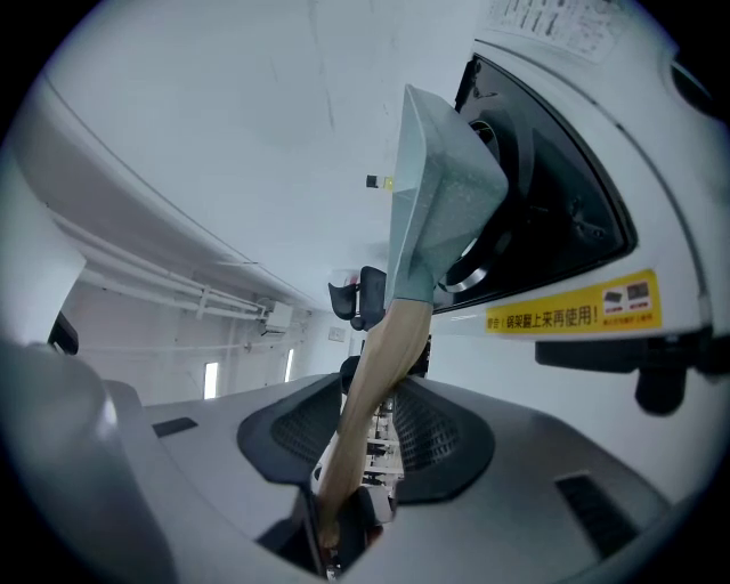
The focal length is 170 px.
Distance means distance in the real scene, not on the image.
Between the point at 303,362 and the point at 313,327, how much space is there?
106.5 centimetres

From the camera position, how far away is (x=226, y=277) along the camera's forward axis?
8.282 feet

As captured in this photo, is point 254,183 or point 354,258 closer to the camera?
point 254,183

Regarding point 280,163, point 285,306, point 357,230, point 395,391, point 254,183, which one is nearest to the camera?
point 395,391

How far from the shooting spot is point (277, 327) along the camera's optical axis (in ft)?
12.01

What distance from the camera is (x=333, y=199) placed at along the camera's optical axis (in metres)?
0.62

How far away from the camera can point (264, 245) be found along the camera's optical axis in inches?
45.55

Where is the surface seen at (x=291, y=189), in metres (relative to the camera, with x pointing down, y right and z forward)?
(-0.406, -0.307, 0.589)

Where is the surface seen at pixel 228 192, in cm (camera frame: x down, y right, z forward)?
(-46.1, -64.4, 59.4)

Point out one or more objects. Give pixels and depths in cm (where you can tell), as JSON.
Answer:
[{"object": "pan", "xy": [440, 212]}, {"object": "handle", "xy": [383, 354], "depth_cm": 9.8}]

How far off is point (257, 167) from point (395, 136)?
0.48m

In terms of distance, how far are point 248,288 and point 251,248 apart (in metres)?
2.43

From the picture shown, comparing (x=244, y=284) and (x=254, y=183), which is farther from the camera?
(x=244, y=284)

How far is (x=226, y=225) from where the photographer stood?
89.4 cm

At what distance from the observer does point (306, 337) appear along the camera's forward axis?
16.341 ft

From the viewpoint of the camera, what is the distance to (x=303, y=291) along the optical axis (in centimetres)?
261.5

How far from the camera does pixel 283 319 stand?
12.358 feet

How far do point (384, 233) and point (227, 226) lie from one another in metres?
1.02
